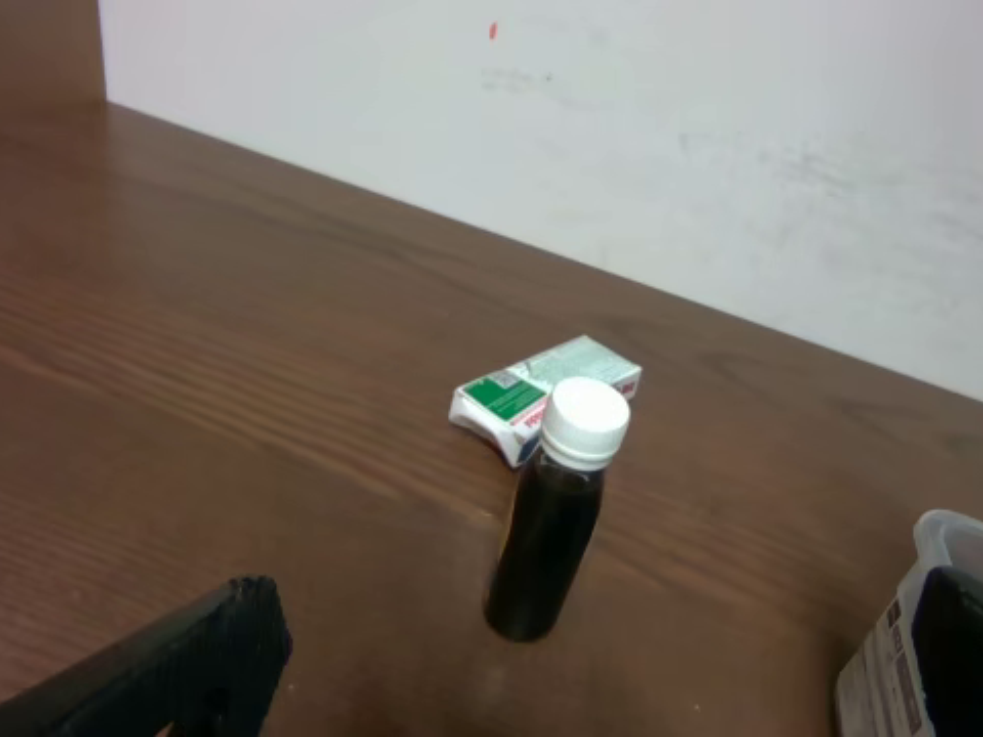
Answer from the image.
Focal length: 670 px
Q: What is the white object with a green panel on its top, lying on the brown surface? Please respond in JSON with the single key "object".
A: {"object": "small box"}
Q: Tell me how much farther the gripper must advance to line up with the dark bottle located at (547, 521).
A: 4.9 in
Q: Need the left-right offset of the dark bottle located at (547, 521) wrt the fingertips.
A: 0.5 in left
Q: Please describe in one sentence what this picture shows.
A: A small dark bottle with a white cap stands on a brown wood-grain surface in front of a small white and green box, with a white container partly visible at the right, dark gripper fingers at the lower edges and a marked white wall behind.
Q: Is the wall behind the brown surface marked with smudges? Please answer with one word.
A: Yes
